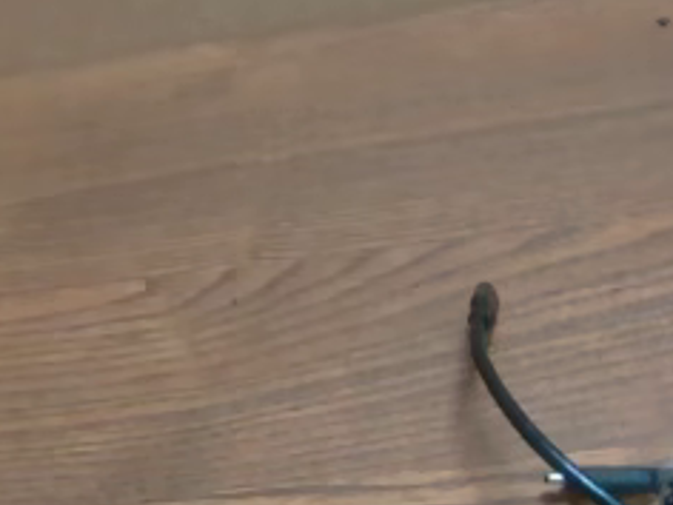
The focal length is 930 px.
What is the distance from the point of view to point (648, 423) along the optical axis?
31.4cm

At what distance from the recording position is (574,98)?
48.6 cm

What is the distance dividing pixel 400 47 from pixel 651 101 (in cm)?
15.3

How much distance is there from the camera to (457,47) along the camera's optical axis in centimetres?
55.0

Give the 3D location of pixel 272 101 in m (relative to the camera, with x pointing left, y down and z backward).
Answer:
(0.037, -0.087, -0.527)

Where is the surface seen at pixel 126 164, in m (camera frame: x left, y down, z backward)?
(0.113, -0.048, -0.489)

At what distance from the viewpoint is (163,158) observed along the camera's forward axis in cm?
48.7

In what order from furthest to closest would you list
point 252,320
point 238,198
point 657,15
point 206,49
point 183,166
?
point 206,49, point 657,15, point 183,166, point 238,198, point 252,320

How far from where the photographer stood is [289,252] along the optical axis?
408 mm

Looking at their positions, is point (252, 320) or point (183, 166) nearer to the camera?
point (252, 320)

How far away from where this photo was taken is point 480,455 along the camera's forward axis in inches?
12.26

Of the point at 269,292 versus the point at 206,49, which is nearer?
the point at 269,292

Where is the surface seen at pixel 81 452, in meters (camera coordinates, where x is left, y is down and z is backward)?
(0.091, 0.070, -0.328)

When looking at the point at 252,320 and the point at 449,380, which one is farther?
the point at 252,320

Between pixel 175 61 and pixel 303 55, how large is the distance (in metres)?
0.087

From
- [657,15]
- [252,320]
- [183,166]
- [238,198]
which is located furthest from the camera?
[657,15]

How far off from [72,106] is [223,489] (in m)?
0.321

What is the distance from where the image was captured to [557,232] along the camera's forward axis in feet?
1.307

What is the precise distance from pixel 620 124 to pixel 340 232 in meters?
0.152

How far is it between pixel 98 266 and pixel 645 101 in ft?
0.921

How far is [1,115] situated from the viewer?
55.5 centimetres

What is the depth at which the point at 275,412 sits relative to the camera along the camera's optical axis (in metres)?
0.335

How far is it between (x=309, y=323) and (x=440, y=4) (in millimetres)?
313
